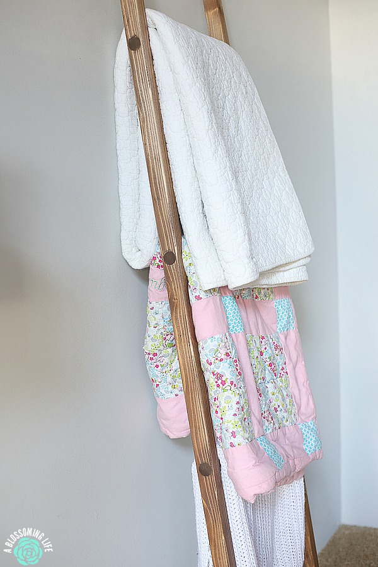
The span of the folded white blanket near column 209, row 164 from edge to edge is 0.3 meters.
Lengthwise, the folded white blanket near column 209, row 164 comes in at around 0.6 meters.
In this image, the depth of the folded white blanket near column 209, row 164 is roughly 1.7 meters.
